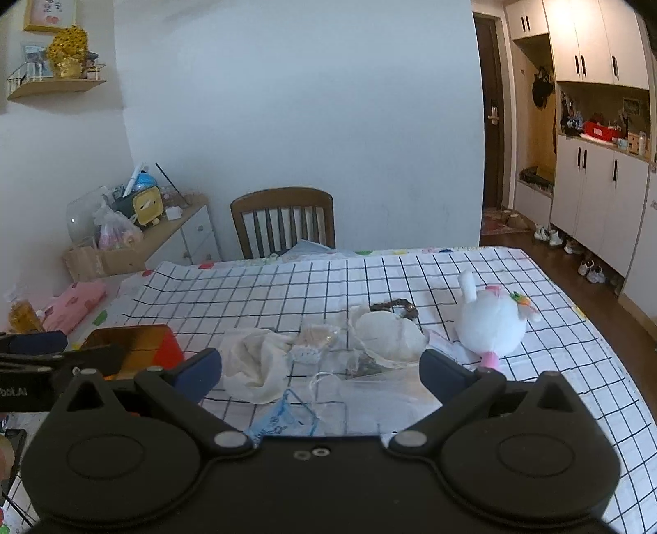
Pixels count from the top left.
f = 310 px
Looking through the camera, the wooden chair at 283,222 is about 1.306 m away.
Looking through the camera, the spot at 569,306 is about 0.426 m away.
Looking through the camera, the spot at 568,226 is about 1.850 m away.
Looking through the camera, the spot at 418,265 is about 0.614 m away.
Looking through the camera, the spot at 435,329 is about 0.448 m away.
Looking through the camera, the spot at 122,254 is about 0.753 m away.
